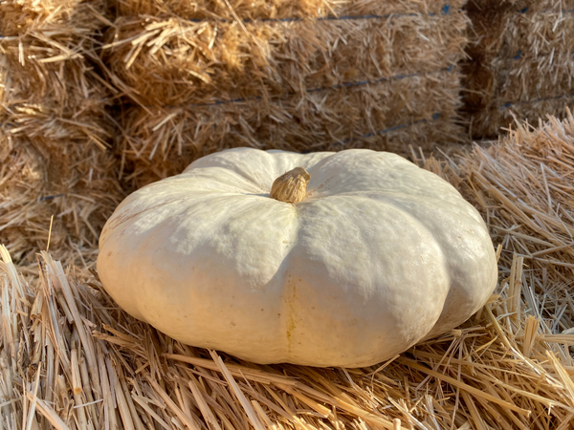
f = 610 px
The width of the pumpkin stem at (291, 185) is 2.9 centimetres.
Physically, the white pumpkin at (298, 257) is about 32.3 centimetres in length.
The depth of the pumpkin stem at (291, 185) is 56.7 centimetres.
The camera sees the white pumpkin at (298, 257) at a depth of 48.9 centimetres.
